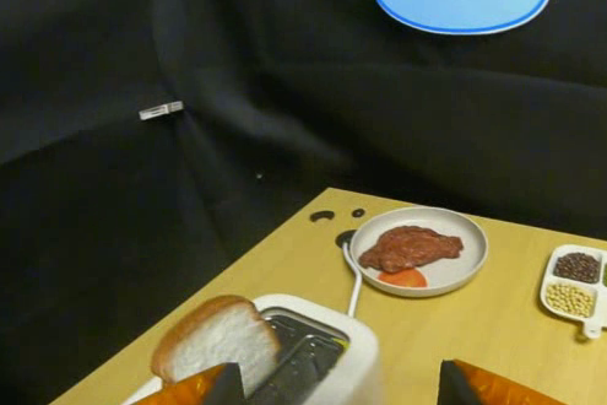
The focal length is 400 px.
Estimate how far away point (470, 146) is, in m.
0.662
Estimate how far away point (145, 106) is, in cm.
74.2
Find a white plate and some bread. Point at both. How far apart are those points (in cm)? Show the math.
White plate: at (450, 270), depth ≈ 55.1 cm
Bread: at (221, 335), depth ≈ 21.1 cm
Difference across the image ≈ 22.0 cm
Depth difference = 55.1 − 21.1 = 34.0 cm
Straight-line distance = √(difference across the image² + depth difference²) = √(22.0² + 34.0²) = 40.5 cm
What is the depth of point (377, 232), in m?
0.649
